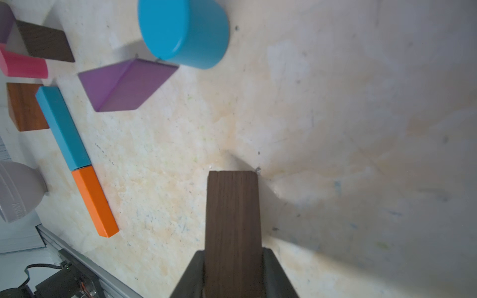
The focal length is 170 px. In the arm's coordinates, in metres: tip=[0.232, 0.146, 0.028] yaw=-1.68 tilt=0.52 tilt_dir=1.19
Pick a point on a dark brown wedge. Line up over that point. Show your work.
Dark brown wedge: at (231, 211)
Where the gripper would land: (236, 253)
Gap right in the picture ≈ -0.002 m
Gap up in the picture ≈ 0.027 m
Picture right, in the arm's axes = (cos(yaw), sin(yaw)) = (cos(-1.68), sin(-1.68)) = (-0.109, -0.994)
Picture up, in the arm's axes = (-sin(yaw), cos(yaw)) = (0.994, -0.109)
Move = gap right * picture right + gap up * picture up = -0.002 * (-0.109, -0.994) + 0.027 * (0.994, -0.109) = (0.027, -0.001) m
New position = tip + move = (0.232, 0.146) + (0.027, -0.001) = (0.259, 0.145) m
Distance to move = sqrt(0.027^2 + (-0.001)^2) = 0.027 m
Lined up before the move (within 0.02 m)? 0.027 >= 0.02, so no
